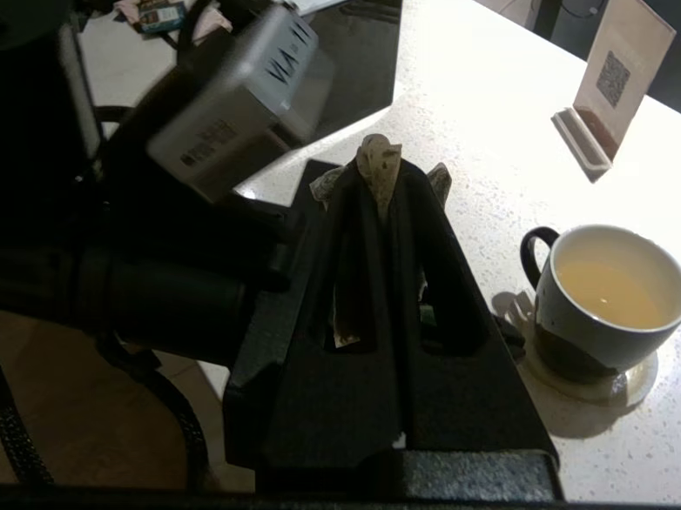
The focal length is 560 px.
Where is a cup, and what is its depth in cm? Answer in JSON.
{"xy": [613, 295], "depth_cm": 40.5}
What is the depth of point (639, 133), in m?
0.628
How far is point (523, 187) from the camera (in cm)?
57.0
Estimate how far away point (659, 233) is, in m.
0.525
